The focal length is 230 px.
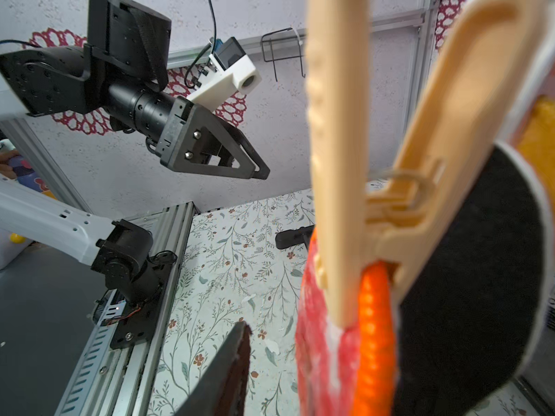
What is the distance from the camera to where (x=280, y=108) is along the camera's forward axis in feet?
2.147

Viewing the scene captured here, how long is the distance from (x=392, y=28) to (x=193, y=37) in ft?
1.613

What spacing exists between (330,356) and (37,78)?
1.148ft

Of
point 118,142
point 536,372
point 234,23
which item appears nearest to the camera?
point 536,372

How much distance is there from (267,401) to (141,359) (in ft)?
0.740

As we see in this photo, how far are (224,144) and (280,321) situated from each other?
0.979 ft

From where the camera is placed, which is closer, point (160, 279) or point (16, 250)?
point (160, 279)

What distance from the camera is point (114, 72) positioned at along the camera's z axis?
262mm

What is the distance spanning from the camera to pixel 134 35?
22.8 cm

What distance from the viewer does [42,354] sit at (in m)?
0.443

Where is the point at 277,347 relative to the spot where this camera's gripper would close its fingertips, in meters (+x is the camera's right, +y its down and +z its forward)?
(-0.005, 0.157, 0.277)

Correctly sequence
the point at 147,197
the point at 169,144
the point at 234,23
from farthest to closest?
the point at 147,197 → the point at 234,23 → the point at 169,144

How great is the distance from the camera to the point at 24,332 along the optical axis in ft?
1.603

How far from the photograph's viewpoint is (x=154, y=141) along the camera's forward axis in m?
0.272

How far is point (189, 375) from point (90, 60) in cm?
40.0

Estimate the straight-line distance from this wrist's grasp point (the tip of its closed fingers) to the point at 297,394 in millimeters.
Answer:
295

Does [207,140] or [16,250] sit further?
[16,250]

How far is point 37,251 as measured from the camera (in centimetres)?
70.2

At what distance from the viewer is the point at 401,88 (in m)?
0.674

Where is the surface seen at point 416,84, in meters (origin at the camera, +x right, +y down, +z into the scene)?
(0.405, -0.336, 0.650)

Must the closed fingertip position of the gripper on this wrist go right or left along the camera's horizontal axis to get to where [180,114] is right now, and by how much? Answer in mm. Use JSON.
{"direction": "left", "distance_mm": 100}

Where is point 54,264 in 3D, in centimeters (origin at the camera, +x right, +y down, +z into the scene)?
(-57.5, 13.6, 63.9)

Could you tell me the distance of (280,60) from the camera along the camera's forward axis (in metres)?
0.585

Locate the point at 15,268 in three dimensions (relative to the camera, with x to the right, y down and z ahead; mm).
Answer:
(-689, 149, 656)

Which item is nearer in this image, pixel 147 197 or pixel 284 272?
pixel 284 272

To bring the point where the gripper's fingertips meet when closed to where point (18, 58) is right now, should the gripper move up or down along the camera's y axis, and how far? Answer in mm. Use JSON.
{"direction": "up", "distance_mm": 184}

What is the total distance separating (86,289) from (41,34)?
513 millimetres
